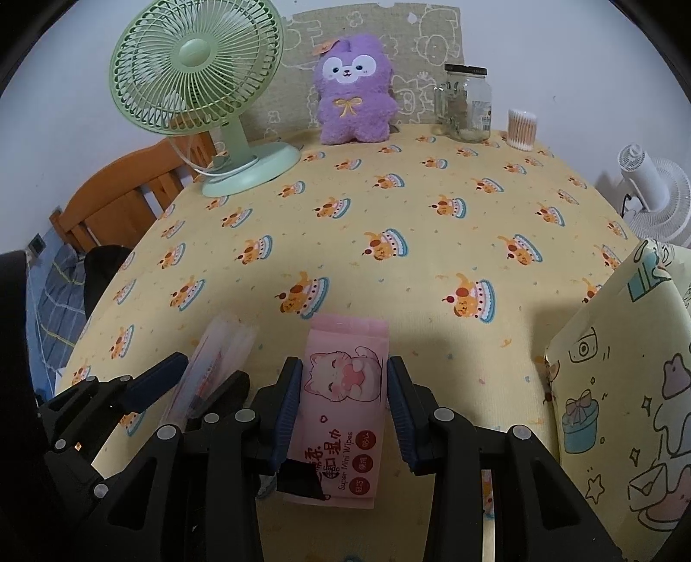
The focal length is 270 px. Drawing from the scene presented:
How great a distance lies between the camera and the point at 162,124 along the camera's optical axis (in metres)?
0.207

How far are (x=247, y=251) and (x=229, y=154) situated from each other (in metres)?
0.235

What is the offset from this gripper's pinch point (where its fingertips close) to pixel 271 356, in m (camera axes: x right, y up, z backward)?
(-0.046, 0.000, -0.029)

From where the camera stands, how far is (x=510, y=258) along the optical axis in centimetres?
17.8

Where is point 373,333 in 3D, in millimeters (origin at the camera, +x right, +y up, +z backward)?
(14, -17, -128)

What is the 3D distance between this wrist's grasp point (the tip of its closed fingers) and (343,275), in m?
0.082

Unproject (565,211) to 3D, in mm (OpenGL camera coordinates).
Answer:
(249, 97, -209)

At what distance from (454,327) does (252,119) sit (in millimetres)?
559

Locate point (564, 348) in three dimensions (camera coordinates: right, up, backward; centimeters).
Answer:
(10.8, -2.4, -9.5)

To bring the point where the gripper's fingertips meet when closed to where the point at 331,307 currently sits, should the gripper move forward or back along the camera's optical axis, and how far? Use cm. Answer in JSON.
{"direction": "forward", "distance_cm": 4.6}

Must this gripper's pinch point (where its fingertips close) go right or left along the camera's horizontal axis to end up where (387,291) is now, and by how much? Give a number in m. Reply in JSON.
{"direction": "right", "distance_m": 0.028}

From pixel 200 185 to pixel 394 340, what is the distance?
43.8cm

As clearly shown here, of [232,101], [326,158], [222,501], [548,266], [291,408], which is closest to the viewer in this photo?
[222,501]

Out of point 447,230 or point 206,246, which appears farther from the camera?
point 206,246

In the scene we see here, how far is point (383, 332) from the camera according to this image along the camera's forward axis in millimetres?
128

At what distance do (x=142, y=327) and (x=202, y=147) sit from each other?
46.5 centimetres

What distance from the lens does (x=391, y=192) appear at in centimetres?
26.1

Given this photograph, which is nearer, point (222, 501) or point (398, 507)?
point (222, 501)

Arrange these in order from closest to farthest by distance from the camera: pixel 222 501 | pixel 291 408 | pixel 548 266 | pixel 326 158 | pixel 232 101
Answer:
1. pixel 222 501
2. pixel 291 408
3. pixel 548 266
4. pixel 232 101
5. pixel 326 158

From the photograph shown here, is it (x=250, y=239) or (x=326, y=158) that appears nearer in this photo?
(x=250, y=239)

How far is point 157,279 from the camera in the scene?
23.5 centimetres

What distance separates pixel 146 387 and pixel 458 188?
32.1 centimetres

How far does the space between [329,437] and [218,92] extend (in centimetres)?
33.9

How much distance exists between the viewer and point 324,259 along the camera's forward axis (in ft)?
0.681

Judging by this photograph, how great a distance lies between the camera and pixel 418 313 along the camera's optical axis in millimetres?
162

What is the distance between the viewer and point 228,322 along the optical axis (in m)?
0.177

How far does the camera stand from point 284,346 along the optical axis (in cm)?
16.1
